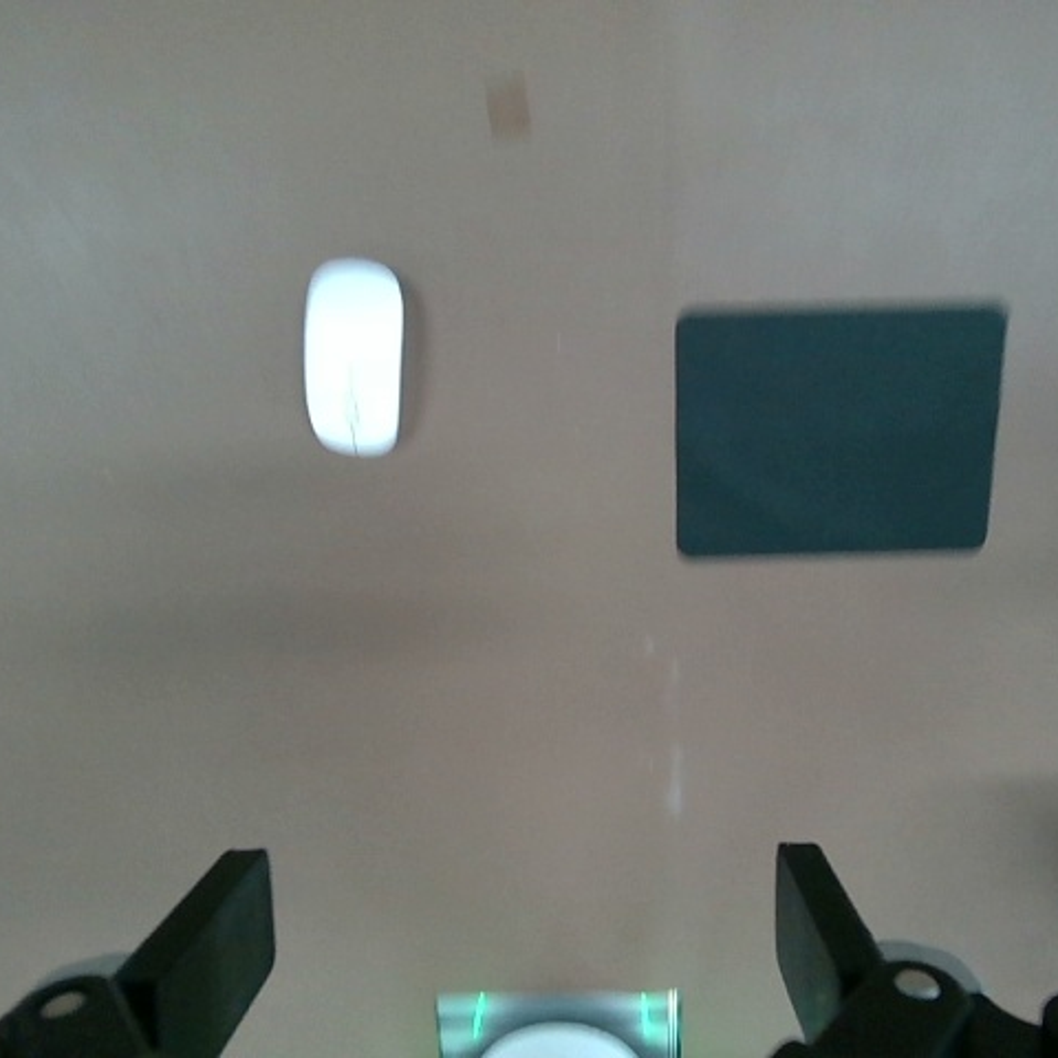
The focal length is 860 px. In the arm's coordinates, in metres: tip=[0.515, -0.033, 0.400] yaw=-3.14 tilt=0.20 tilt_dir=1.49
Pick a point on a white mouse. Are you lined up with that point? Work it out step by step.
White mouse: at (351, 298)
Going straight down, the gripper lands at: (575, 459)
Gap right in the image ≈ -0.134 m
Gap up in the image ≈ 0.104 m
Image right, in the arm's axes = (cos(yaw), sin(yaw)) = (cos(-3.14), sin(-3.14)) = (-1.000, -0.002)
Image up, in the arm's axes = (-sin(yaw), cos(yaw)) = (0.002, -1.000)
Move = gap right * image right + gap up * image up = -0.134 * (-1.000, -0.002) + 0.104 * (0.002, -1.000) = (0.134, -0.104) m
Goal = tip + move = (0.515, -0.033) + (0.134, -0.104) = (0.649, -0.137) m
Distance to move = sqrt(0.134^2 + (-0.104)^2) = 0.170 m
Lined up (within 0.02 m)? 0.170 >= 0.02, so no
